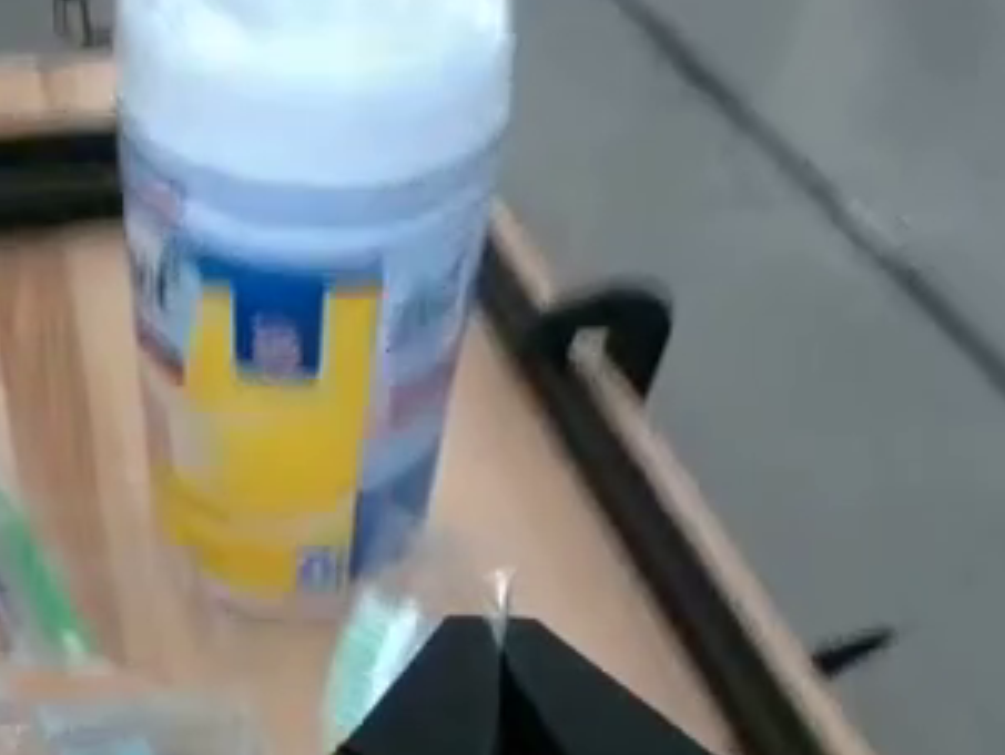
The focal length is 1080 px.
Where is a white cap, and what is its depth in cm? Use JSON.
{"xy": [311, 8], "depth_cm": 27.2}
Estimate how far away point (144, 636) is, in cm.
39.2
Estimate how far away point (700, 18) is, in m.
2.863
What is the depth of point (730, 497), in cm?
167.3
